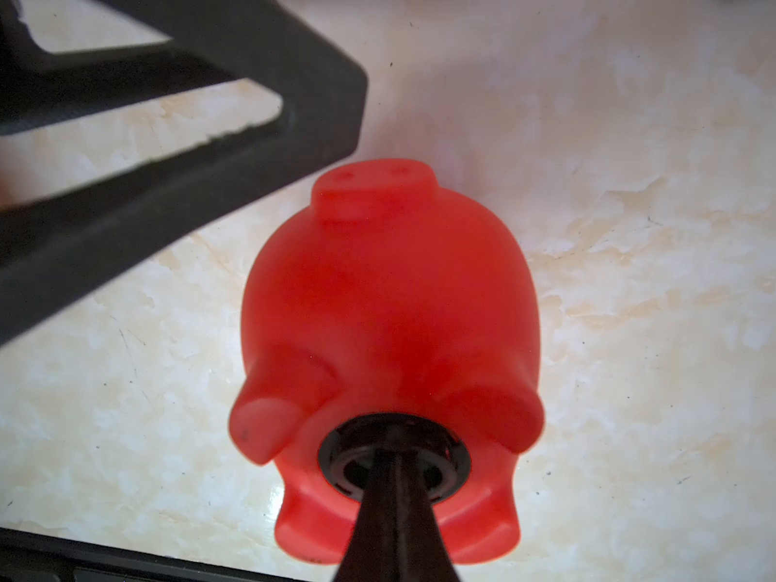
Query: Given the gripper's current pointing direction, how far ahead of the fingertips is the red piggy bank? Reply in plain English.
Result: 0.7 centimeters ahead.
Query: What left-right shift would put the TCP in line with the red piggy bank? Reply in plain English.
Result: Just about 0.2 centimeters to the left.
